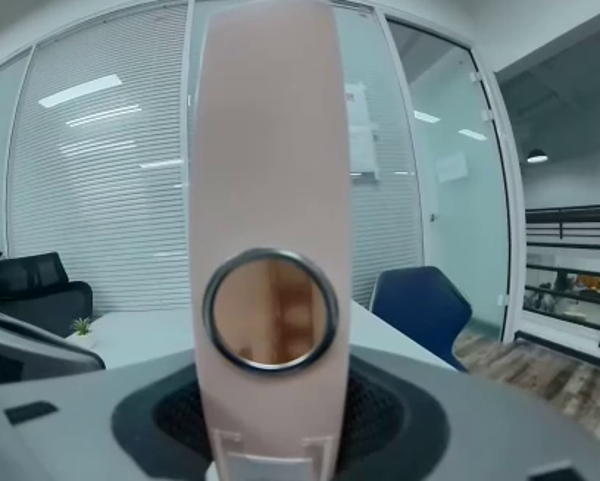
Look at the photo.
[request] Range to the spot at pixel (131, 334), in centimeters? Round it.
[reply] About 57 centimeters
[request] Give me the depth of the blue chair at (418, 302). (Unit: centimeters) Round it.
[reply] About 84 centimeters
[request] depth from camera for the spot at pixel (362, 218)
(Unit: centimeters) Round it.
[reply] About 101 centimeters
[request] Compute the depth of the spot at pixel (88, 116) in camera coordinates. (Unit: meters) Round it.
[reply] About 0.69 meters
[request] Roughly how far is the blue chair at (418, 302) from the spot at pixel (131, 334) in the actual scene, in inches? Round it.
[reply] About 41 inches
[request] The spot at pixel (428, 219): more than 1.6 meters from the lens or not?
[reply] Nope
